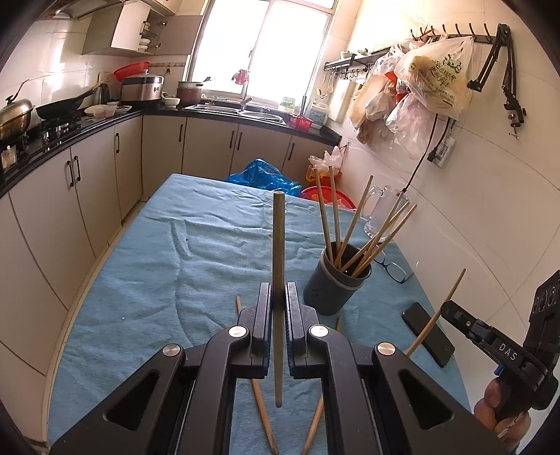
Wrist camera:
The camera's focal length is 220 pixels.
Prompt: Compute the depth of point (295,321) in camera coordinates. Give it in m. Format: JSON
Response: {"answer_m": 0.087}

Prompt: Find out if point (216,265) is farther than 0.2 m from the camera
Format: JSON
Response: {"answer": true}

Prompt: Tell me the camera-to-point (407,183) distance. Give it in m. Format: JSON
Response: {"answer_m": 0.731}

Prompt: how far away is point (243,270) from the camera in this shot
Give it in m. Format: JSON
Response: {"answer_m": 0.367}

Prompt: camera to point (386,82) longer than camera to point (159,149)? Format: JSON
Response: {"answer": false}

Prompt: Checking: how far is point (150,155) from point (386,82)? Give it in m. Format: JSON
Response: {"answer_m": 1.578}

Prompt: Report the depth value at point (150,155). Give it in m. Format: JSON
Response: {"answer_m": 1.324}

